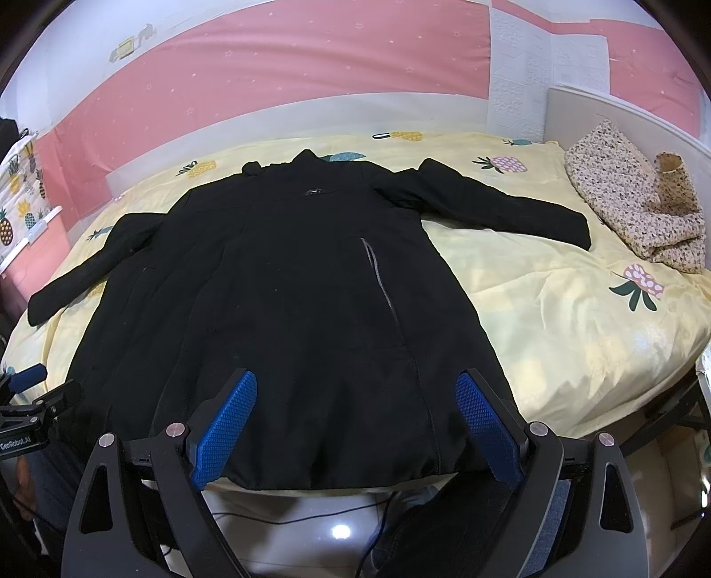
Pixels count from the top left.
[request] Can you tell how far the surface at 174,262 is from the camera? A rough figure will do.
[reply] 0.34 meters.
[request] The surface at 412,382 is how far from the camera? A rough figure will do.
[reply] 0.19 meters.
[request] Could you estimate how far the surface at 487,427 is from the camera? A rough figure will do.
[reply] 0.08 meters.
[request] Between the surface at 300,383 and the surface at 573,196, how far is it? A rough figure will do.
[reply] 0.82 meters.
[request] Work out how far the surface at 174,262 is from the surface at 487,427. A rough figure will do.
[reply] 0.42 meters.
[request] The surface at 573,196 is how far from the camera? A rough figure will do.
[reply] 0.54 meters.
